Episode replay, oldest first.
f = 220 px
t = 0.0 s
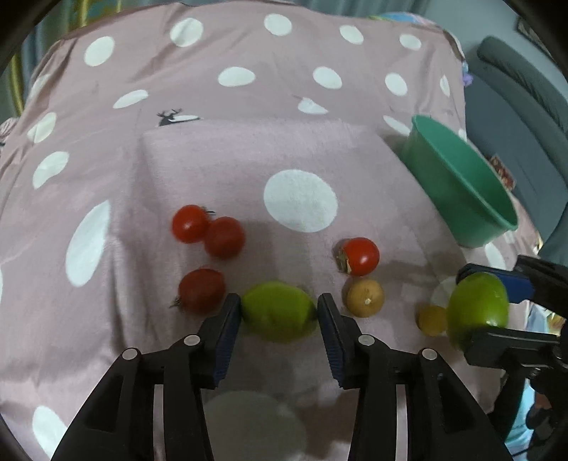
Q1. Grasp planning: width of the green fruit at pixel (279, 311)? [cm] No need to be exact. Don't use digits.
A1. four centimetres

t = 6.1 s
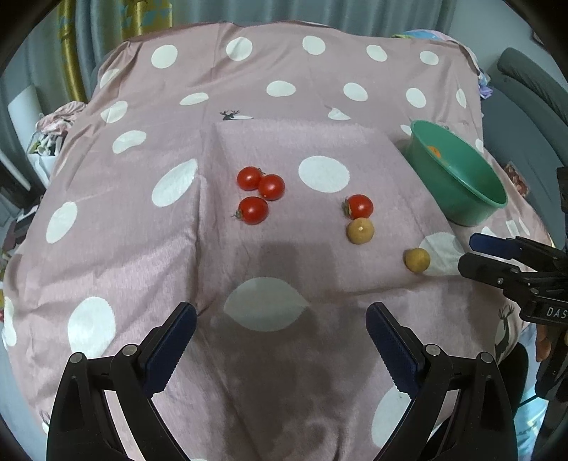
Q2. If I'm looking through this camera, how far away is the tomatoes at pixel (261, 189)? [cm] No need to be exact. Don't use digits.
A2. twenty-three centimetres

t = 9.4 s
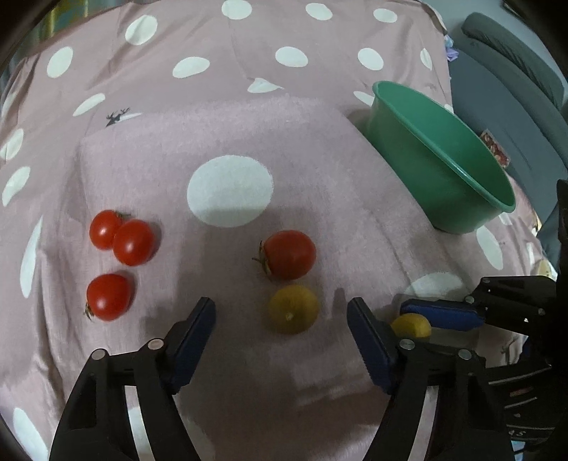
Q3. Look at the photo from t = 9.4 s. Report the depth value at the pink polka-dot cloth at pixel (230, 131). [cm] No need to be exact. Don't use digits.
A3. eighteen centimetres

